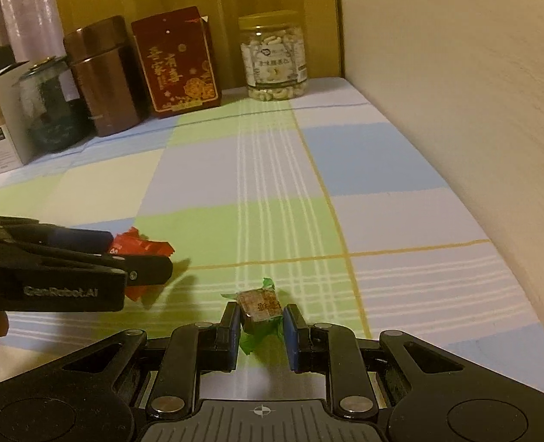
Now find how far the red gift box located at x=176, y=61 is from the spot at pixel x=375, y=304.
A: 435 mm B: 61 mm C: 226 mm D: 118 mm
A
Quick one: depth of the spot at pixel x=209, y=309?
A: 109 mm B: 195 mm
B
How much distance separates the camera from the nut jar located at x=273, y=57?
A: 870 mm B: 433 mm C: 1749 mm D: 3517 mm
B
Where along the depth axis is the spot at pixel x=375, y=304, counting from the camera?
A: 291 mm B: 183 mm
B
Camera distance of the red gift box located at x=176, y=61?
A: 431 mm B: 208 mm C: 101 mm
A
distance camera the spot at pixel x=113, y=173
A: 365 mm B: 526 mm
A
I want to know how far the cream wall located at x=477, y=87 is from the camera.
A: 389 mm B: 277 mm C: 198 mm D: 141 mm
C
